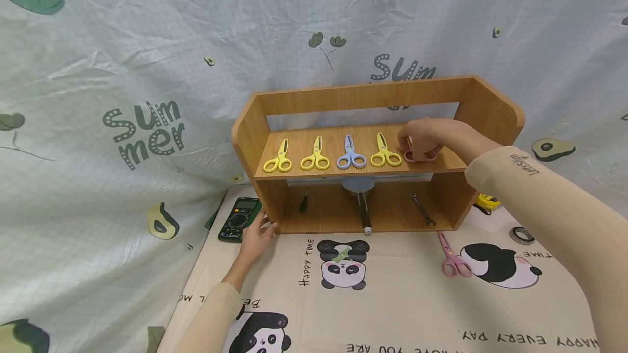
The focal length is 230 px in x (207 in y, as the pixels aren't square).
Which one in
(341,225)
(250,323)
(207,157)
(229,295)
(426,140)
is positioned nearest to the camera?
(426,140)

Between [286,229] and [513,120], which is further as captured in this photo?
[286,229]

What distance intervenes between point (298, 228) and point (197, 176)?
32.1 centimetres

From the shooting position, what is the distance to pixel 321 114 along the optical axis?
0.63m

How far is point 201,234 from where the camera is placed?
0.67 meters

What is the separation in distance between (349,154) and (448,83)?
0.936ft

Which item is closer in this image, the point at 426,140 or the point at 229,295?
the point at 426,140

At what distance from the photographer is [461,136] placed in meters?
0.33

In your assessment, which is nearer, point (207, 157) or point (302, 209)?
point (207, 157)

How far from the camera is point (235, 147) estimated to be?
0.44 m

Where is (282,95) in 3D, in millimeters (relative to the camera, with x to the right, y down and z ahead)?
(-79, -211, 548)

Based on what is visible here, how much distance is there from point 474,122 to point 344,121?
0.984ft

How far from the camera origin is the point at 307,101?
55.7cm

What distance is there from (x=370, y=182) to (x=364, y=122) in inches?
8.90

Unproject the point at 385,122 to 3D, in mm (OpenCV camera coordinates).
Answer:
(178, -156, 608)

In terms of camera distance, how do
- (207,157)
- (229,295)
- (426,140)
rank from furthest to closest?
(207,157) → (229,295) → (426,140)

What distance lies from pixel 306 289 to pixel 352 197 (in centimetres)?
31.2

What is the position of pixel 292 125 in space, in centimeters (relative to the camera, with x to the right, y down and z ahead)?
(-6.5, -15.5, 62.8)

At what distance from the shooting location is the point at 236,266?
19.92 inches

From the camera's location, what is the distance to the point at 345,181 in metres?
0.77

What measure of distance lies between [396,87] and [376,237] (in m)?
0.42

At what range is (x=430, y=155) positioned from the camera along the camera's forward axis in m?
0.48

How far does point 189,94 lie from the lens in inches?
18.84
